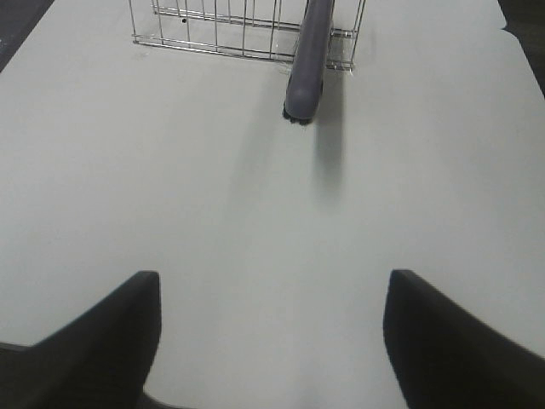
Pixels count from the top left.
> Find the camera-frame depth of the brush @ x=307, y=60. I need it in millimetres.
360
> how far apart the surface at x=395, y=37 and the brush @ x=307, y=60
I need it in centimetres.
33.0
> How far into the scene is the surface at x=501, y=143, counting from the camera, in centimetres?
50.5
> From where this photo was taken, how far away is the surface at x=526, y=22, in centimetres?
68.3
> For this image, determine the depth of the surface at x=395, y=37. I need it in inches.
24.8
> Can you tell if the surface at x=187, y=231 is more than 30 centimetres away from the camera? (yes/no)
yes
